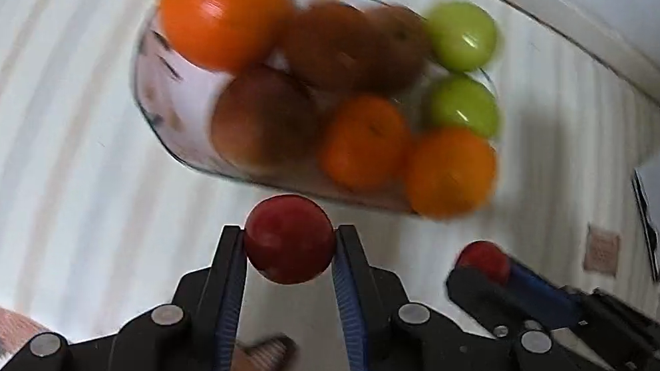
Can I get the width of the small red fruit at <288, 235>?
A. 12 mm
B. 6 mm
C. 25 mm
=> C. 25 mm
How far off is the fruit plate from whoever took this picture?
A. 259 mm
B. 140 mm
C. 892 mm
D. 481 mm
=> A. 259 mm
